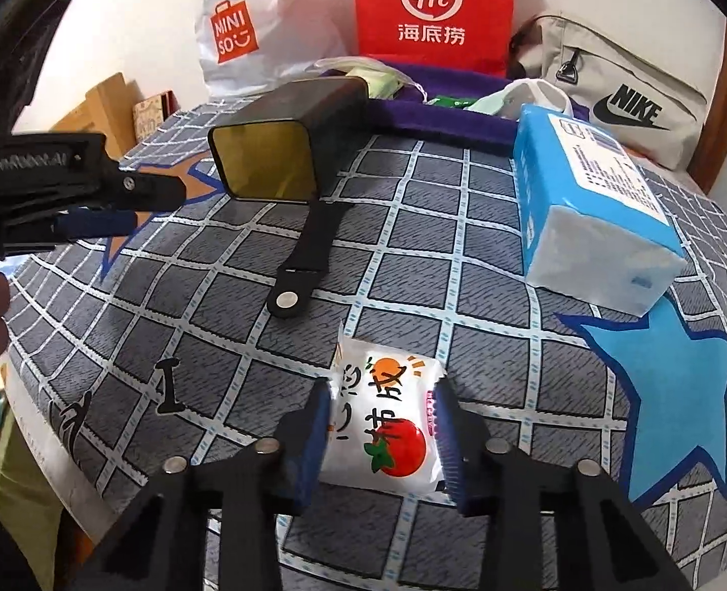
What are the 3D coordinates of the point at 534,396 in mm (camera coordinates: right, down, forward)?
(72, 42, 113)

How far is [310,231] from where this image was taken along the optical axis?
0.600 ft

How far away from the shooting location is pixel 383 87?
271 millimetres

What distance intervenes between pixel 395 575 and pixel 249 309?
0.13 m

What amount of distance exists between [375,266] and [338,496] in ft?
0.37

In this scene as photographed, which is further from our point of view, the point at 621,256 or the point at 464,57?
the point at 464,57

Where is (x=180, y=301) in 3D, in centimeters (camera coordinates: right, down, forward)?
(-10.3, 0.2, 15.4)

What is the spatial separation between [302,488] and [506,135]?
11.06 inches

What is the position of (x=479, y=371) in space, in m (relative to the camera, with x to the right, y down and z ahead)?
(0.048, 0.032, 0.122)

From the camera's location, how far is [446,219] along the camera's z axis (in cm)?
18.6

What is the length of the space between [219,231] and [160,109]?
0.74 m

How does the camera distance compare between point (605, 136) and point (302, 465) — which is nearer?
point (302, 465)

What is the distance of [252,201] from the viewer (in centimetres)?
20.9

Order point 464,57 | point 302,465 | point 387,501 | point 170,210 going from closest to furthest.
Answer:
point 302,465 → point 387,501 → point 170,210 → point 464,57

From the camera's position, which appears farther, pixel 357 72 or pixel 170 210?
pixel 357 72

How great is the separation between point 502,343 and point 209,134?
0.22 m

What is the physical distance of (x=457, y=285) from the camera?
15.1 centimetres

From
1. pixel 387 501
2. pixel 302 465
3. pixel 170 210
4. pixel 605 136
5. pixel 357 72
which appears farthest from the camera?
pixel 357 72

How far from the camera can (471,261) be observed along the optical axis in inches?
6.32

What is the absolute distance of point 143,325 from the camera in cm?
14.6

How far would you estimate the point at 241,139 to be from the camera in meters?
0.17

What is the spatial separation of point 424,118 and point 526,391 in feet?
0.76

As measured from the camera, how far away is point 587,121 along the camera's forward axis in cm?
26.1
